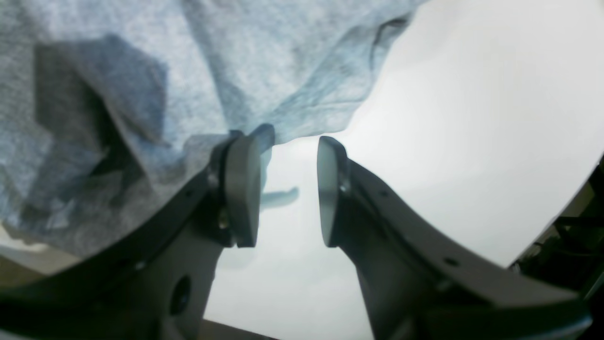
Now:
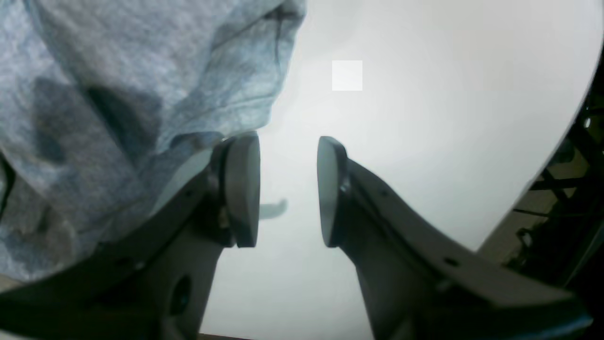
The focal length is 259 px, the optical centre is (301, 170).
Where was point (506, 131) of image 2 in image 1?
[543, 166]
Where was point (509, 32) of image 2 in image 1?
[571, 72]
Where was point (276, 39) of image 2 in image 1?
[374, 44]
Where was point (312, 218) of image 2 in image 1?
hidden
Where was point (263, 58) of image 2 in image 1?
[362, 62]
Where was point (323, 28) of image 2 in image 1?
[417, 40]
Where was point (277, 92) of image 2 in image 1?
[365, 98]
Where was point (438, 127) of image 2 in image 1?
[489, 153]
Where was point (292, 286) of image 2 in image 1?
[322, 291]
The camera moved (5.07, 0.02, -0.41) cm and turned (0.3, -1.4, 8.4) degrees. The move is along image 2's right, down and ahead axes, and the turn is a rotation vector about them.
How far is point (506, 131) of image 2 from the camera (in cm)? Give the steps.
Same point in image 1: (543, 166)
Lens distortion: small
With the camera's turn undone = (543, 166) rotated by (-0.3, 1.4, -8.4) degrees = (552, 131)
Shift in x = 552 − 506 = 46 px
Pixels from centre = 552 − 301 = 251 px
Depth = (focal length × move right − pixels from centre × move ahead) / shift = (259 × 5.07 − 251 × (-0.41)) / 46 = (1313.13 − (-102.91)) / 46 = 1416.04 / 46 = 30.8 cm
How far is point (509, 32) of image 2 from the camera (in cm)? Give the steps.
Same point in image 1: (571, 72)
Lens distortion: small
With the camera's turn undone = (571, 72) rotated by (-0.3, 1.4, -8.4) degrees = (566, 31)
Shift in x = 566 − 509 = 57 px
Pixels from centre = 566 − 301 = 265 px
Depth = (focal length × move right − pixels from centre × move ahead) / shift = (259 × 5.07 − 265 × (-0.41)) / 57 = (1313.13 − (-108.65)) / 57 = 1421.78 / 57 = 24.9 cm
